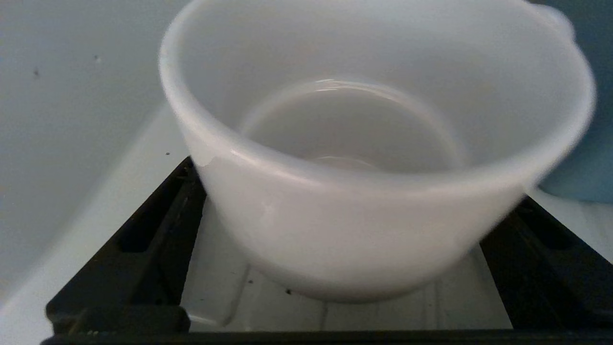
Does pixel (45,116) fall at a range of less than 60 millimeters from the camera? Answer: No.
